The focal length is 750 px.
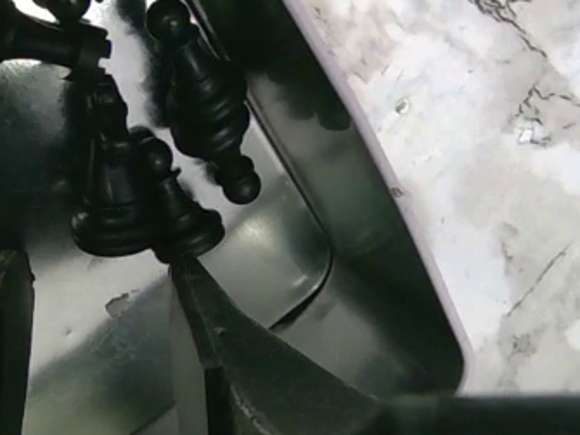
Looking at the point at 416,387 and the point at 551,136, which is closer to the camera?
the point at 416,387

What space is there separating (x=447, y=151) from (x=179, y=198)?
75 millimetres

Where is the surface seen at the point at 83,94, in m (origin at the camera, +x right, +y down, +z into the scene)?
(-0.039, -0.024, 0.139)

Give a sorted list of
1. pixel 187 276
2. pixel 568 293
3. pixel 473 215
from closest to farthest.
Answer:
1. pixel 187 276
2. pixel 473 215
3. pixel 568 293

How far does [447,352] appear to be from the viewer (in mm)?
148

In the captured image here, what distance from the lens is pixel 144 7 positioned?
139mm

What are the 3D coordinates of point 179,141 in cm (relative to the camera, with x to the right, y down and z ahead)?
(-2.2, -1.5, 14.5)

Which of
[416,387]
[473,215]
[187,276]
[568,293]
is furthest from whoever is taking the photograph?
[568,293]

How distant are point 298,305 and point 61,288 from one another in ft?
0.191

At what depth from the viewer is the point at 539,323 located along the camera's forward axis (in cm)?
23.5

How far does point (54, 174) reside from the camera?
14.3 centimetres

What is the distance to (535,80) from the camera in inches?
7.79

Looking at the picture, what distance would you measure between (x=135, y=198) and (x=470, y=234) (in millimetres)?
99

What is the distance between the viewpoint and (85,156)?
0.141 metres

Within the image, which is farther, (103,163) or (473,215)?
(473,215)

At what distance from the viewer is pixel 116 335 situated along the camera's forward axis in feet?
0.540

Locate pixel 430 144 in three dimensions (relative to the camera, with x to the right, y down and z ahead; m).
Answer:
(0.032, -0.018, 0.190)

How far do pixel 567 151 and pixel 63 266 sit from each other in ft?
0.442

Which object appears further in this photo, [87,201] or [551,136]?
[551,136]

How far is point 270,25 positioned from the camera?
0.375 feet

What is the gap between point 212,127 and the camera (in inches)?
5.55

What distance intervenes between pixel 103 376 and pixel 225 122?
0.219ft

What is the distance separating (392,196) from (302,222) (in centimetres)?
5.5
